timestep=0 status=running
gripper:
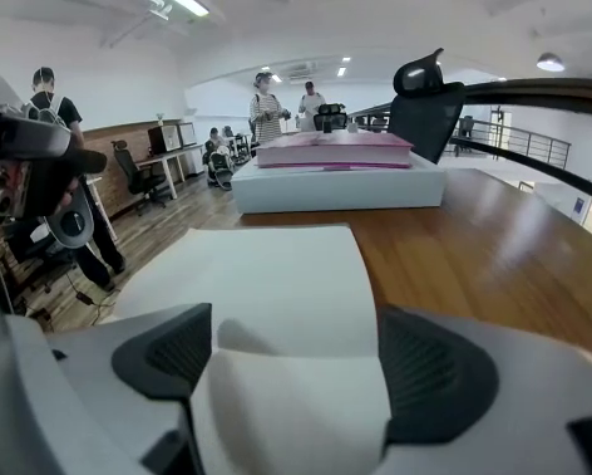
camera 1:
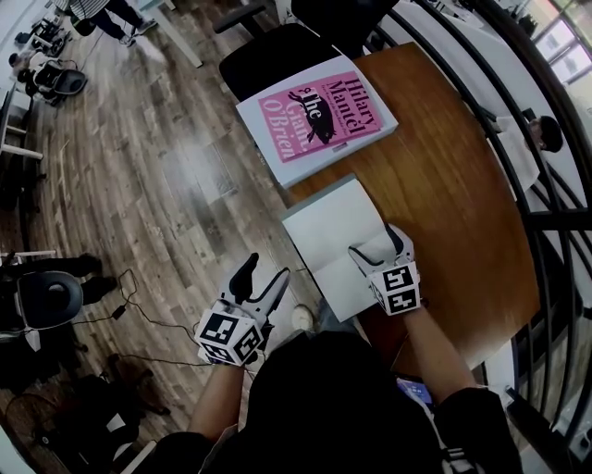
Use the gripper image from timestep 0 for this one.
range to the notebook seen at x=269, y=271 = 0.16 metres.
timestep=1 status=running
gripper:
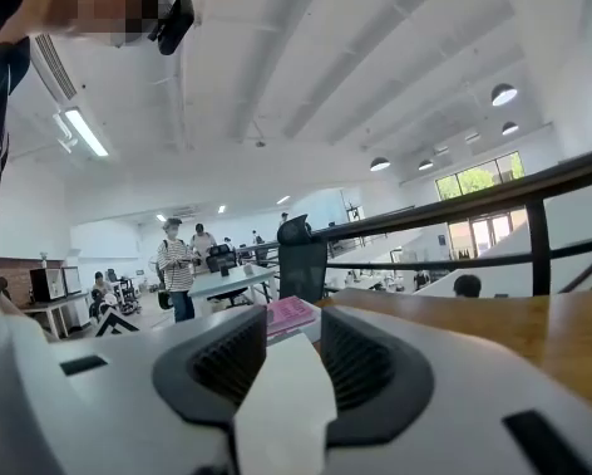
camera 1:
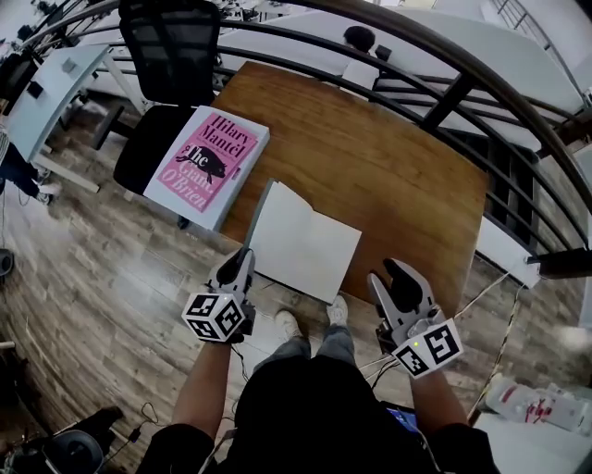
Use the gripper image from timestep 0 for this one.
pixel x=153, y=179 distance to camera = 2.35 metres.
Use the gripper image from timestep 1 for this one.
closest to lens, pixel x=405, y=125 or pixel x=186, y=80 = Pixel x=186, y=80.
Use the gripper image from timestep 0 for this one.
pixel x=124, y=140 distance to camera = 2.16 metres.
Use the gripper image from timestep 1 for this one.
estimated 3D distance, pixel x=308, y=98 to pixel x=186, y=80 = 2.45 metres.
